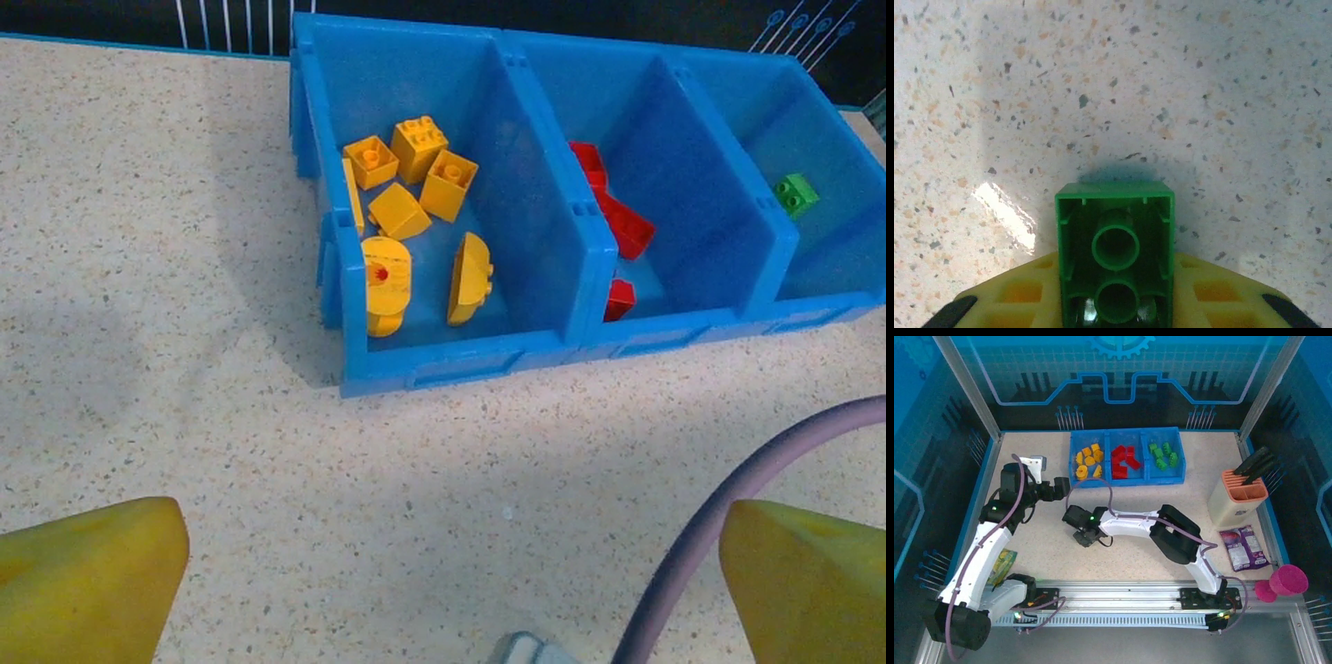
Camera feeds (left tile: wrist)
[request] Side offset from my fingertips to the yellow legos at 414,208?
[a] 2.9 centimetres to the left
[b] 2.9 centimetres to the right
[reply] [a]
